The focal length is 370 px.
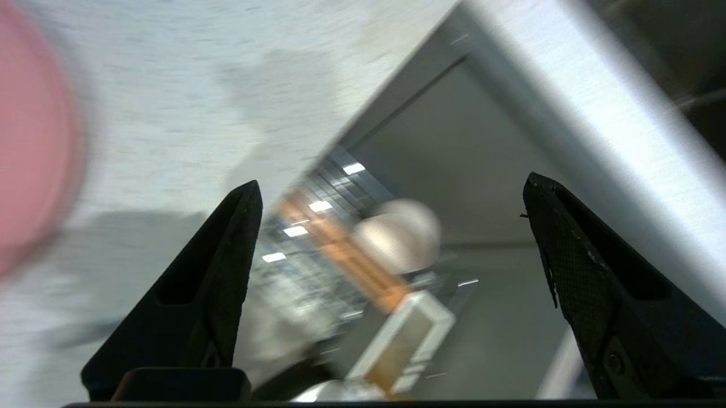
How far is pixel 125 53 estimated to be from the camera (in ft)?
0.728

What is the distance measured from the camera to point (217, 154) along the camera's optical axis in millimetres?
239

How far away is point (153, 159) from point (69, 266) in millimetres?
75

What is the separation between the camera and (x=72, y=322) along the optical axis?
0.652 feet

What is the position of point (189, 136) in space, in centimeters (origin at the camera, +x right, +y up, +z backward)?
(-10.9, 4.6, -23.4)

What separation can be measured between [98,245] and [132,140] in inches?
2.57

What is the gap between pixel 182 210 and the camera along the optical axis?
0.228 m

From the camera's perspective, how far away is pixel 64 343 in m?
0.196

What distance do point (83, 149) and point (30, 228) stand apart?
51 mm

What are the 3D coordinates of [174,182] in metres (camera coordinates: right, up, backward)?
(-0.116, 0.016, -0.228)

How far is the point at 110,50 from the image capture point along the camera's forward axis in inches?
8.63

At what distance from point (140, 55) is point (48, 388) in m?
0.195

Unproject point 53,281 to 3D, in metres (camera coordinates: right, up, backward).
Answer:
(-0.167, -0.041, -0.199)

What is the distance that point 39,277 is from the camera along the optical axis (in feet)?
0.646

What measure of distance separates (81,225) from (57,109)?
0.068 m

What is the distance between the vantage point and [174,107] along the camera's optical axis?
23.1 centimetres

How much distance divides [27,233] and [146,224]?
0.057 meters

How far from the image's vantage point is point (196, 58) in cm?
23.5
